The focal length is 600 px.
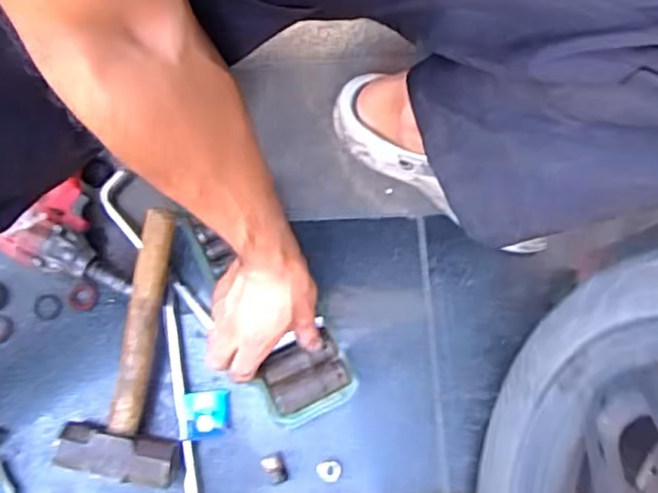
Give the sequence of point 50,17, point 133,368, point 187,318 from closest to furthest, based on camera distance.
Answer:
point 50,17, point 133,368, point 187,318

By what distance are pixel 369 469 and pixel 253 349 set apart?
18.8cm

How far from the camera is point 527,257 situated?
679mm

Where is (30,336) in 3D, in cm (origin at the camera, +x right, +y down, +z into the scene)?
(-33.3, 10.1, 65.5)

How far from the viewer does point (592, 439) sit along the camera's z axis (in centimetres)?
49.7

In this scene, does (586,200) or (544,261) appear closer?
(586,200)

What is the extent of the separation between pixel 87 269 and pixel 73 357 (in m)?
0.10

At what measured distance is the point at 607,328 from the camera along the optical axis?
1.584 ft

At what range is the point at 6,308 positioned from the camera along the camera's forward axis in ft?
2.16

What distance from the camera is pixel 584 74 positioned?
37.4cm

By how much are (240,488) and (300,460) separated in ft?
0.22

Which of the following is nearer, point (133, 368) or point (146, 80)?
point (146, 80)

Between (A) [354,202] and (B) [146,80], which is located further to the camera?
(A) [354,202]

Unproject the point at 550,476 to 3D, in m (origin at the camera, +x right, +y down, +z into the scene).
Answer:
(0.193, 0.201, 0.539)

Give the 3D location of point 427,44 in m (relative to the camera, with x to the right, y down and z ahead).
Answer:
(0.080, -0.165, 0.485)

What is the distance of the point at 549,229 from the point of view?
0.50 meters

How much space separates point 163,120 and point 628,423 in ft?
1.34

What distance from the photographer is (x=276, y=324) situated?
1.801 feet

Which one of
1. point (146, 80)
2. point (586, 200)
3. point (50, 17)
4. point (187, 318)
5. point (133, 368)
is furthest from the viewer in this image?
point (187, 318)

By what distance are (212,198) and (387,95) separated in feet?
0.93

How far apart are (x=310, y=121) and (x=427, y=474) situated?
0.41 meters

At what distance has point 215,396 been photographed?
623 mm

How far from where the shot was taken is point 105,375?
64.2cm
